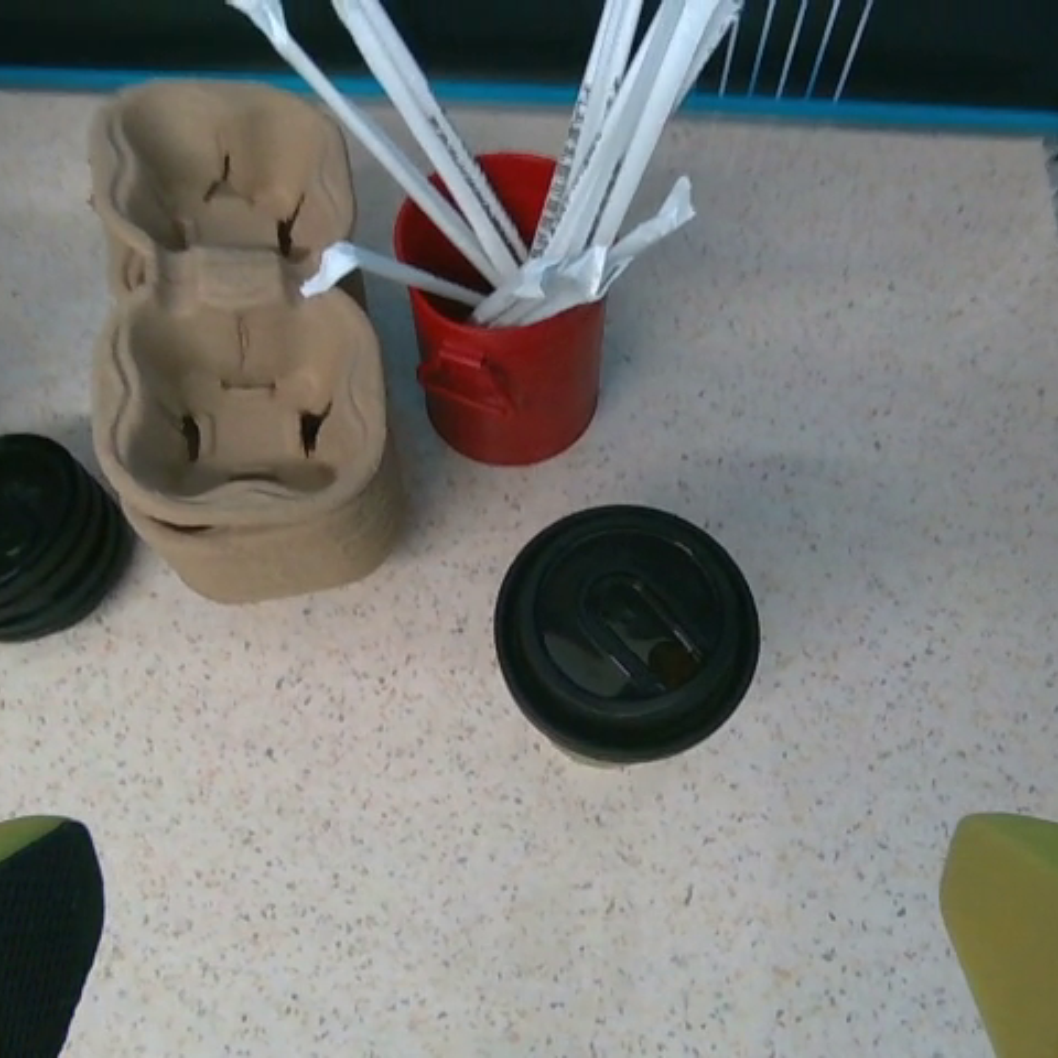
Which of the coffee or the red cup has the larger y coordinate if y increases upward in the image?
The red cup.
If someone viewed this photo upside down, would the red cup look lower than the coffee to them?
Yes.
